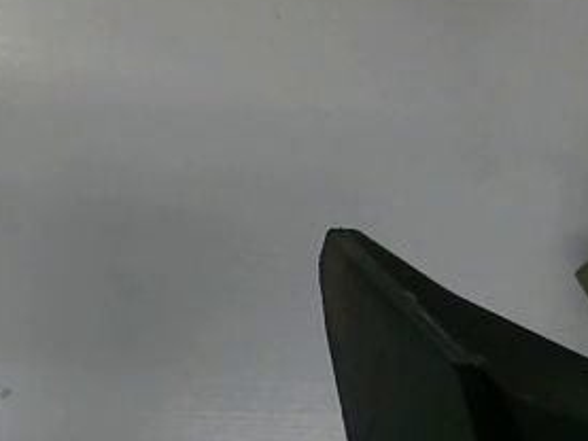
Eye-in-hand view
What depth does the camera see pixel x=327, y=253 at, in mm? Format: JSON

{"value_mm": 150}

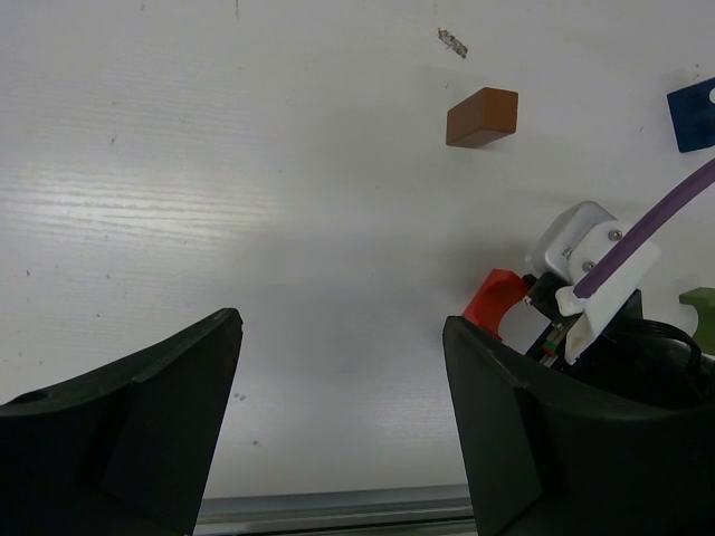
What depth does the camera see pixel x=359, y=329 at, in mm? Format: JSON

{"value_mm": 363}

